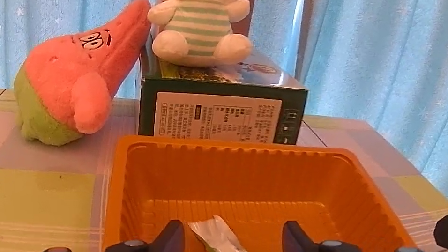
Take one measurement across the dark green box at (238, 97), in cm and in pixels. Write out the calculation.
Physical size ≈ 20.8 cm
Edge pixels: (137, 88), (305, 104)
Size in pixels = √((305 − 137)² + (104 − 88)²) = 169 px
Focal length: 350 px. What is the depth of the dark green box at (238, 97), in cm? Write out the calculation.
Distance = focal length × physical size ÷ size in pixels = 350 × 20.8 ÷ 169 = 43.1 cm
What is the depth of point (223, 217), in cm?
37.8
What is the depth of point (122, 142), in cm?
34.5
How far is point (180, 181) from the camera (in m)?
0.38
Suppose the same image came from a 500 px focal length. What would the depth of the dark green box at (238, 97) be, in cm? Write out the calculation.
Distance = focal length × physical size ÷ size in pixels = 500 × 20.8 ÷ 169 = 61.5 cm
